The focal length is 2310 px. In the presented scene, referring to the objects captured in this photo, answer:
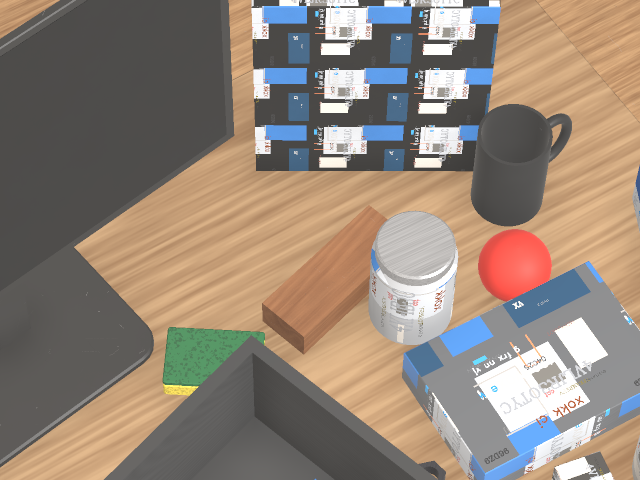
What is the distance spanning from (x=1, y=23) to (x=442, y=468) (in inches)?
53.34

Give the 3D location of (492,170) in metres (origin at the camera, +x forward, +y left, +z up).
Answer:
(2.088, -0.156, 0.063)

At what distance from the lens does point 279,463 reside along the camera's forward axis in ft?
6.633

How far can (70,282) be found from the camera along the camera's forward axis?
210.9cm

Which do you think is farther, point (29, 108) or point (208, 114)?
point (208, 114)

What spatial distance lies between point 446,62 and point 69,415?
1.497 feet

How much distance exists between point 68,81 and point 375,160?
0.431 meters

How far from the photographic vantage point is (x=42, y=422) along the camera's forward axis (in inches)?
80.05

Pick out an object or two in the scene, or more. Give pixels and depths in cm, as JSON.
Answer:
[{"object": "ball", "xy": [513, 263], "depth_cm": 206.1}, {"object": "block", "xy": [325, 284], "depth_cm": 208.3}]

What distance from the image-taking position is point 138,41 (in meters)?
1.855

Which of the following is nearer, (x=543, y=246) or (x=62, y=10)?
(x=62, y=10)

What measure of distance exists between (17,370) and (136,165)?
0.733 ft

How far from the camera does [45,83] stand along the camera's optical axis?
70.99 inches

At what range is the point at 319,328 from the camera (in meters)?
2.072

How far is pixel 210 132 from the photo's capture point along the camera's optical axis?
2041mm

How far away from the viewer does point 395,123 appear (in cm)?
211.9

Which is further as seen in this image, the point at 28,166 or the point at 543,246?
the point at 543,246

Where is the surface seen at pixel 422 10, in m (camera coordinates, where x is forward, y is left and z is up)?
(1.975, -0.088, 0.196)
